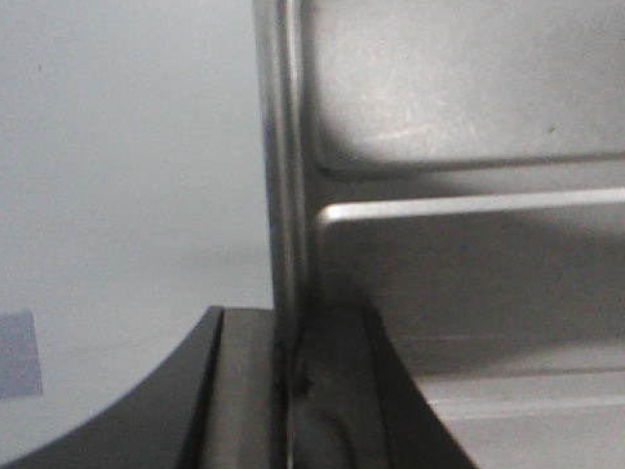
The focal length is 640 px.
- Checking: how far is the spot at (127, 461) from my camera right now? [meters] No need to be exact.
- 0.06 m
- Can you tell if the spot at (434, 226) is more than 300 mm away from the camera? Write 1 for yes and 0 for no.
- 0
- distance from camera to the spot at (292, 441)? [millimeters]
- 86 mm
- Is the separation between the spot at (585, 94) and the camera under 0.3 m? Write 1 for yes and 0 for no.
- 1
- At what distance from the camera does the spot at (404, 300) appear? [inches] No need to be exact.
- 5 in
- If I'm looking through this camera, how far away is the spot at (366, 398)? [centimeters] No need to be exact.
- 8 cm
